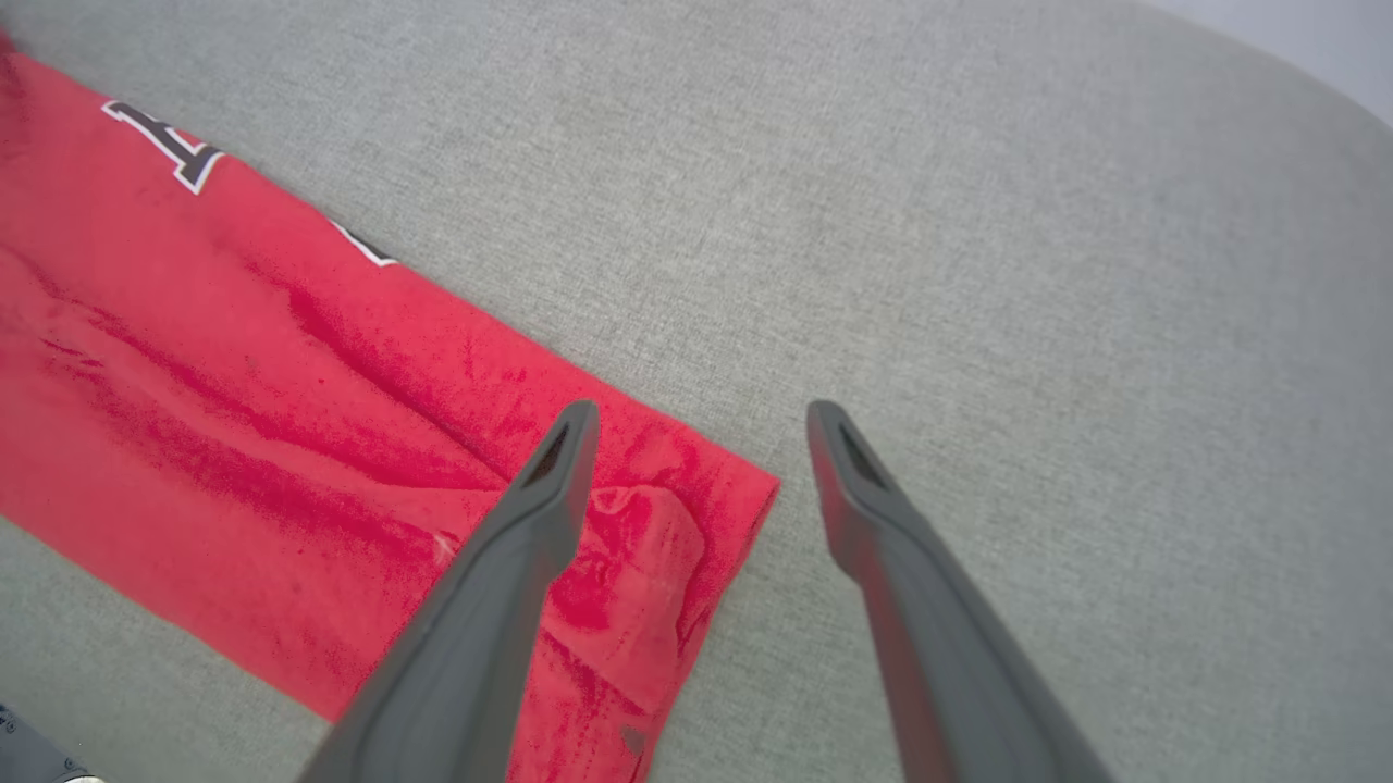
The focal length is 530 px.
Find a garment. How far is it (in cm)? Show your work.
Pixel: (278, 414)
Edges: (191, 632), (406, 269)
Span in pixels = √((406 − 191)² + (632 − 269)²) = 422 px
Physical span ≈ 13.5 cm
Distance from the camera = focal length × physical span / span in pixels = 530 × 13.5 / 422 = 17.0 cm
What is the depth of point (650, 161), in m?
0.202
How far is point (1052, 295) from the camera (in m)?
0.192
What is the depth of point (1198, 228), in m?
0.205
